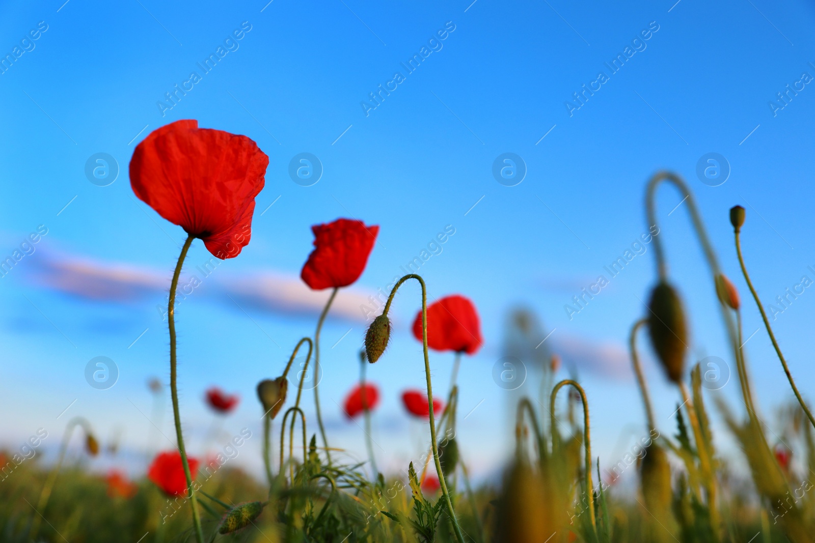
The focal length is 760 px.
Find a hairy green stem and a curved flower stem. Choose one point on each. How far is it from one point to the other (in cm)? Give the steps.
Hairy green stem: pixel (585, 439), depth ≈ 35.6 cm
Curved flower stem: pixel (317, 371), depth ≈ 45.4 cm
Gap across the image ≈ 13.9 cm
Depth gap = 45.4 − 35.6 = 9.8 cm
Total distance = √(gap across the image² + depth gap²) = √(13.9² + 9.8²) = 17.0 cm
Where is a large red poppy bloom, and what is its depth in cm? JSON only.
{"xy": [200, 182], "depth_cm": 35.1}
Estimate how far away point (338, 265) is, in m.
0.48
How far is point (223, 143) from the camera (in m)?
0.35
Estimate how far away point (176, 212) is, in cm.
35.3
